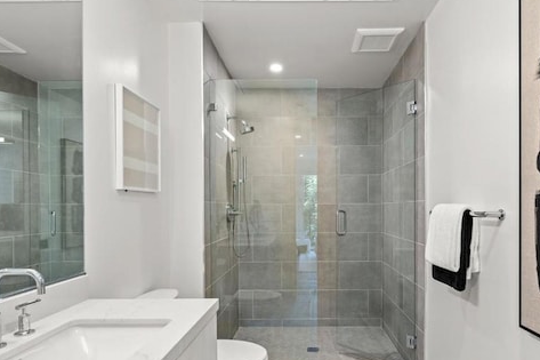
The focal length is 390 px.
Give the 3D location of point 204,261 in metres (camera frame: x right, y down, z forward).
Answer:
(-0.44, 0.56, 2.72)

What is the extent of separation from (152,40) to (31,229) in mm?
1499

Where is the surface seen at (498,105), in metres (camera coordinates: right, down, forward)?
(0.96, -0.31, 1.57)

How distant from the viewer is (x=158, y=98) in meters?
2.60

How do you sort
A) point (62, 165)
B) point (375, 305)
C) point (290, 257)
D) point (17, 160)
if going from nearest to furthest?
1. point (17, 160)
2. point (62, 165)
3. point (290, 257)
4. point (375, 305)

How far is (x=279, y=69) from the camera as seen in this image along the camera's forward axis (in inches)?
142

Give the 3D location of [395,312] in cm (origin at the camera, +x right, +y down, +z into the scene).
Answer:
(108, 114, 323)

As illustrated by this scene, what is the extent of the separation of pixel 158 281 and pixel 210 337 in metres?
1.13

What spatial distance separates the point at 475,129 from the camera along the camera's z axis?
1.80 meters

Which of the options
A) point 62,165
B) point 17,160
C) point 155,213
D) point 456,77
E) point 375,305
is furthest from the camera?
point 375,305

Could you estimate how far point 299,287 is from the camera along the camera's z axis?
3.01 metres

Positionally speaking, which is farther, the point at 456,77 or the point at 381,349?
the point at 381,349

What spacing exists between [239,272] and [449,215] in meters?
1.72

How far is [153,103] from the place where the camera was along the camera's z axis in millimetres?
2498

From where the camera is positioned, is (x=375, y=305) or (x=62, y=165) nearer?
(x=62, y=165)

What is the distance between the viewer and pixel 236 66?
3.56m

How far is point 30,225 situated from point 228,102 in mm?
1793

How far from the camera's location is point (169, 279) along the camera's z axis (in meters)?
2.72

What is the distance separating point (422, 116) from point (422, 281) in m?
1.13

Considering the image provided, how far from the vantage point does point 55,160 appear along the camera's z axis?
1575mm

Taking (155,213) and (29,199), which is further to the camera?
(155,213)

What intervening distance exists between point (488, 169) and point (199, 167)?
1810mm

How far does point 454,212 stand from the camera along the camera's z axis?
182 centimetres
